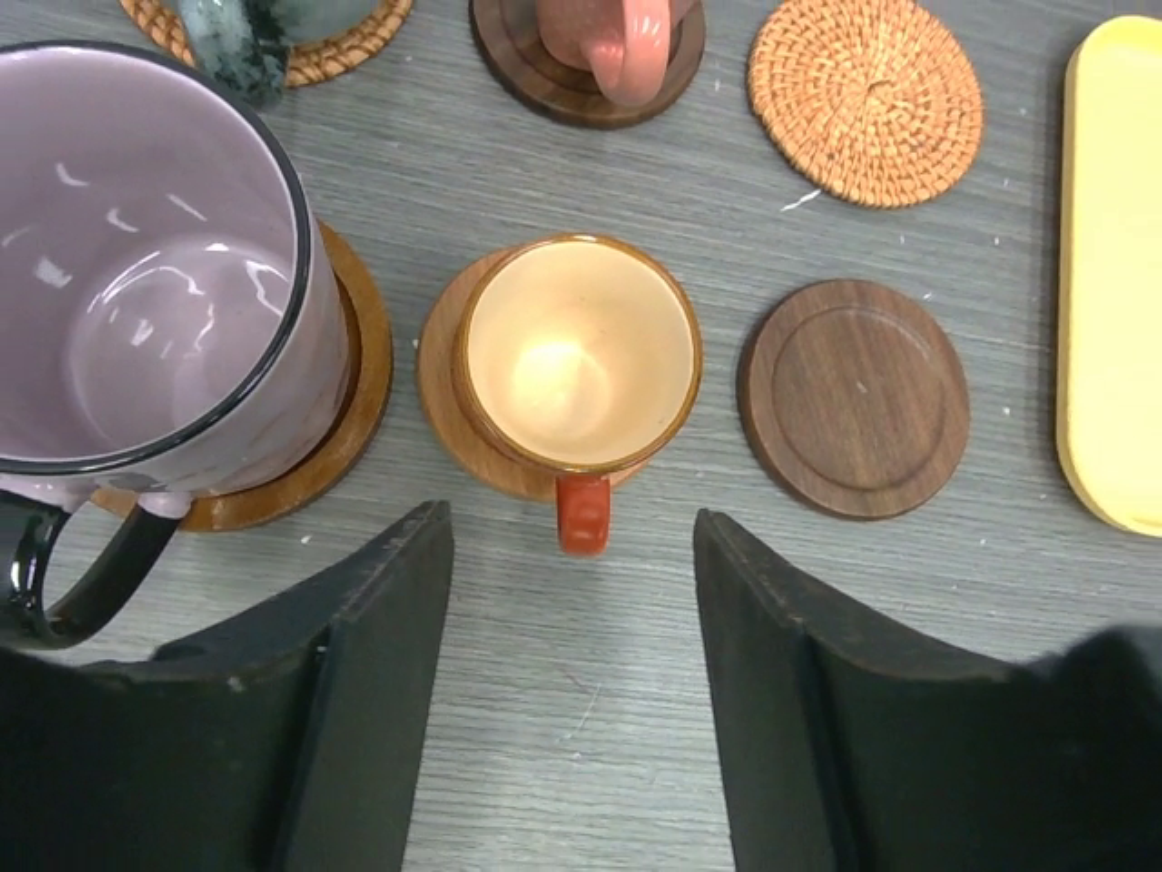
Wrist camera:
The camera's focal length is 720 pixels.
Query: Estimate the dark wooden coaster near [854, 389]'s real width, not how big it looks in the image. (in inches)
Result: 3.5
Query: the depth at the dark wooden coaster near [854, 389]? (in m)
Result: 0.258
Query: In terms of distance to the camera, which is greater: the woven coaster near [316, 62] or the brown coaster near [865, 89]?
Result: brown coaster
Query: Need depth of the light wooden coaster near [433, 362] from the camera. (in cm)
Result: 23.2
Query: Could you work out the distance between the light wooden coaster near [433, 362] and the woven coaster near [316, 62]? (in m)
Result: 0.114
